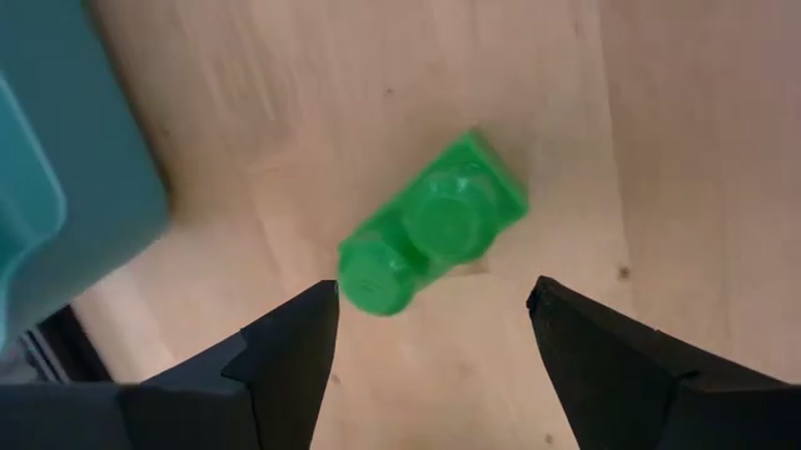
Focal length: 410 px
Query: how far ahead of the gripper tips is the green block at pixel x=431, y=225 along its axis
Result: The along-axis distance from the fingertips to the green block at pixel x=431, y=225 works out to 8 millimeters.
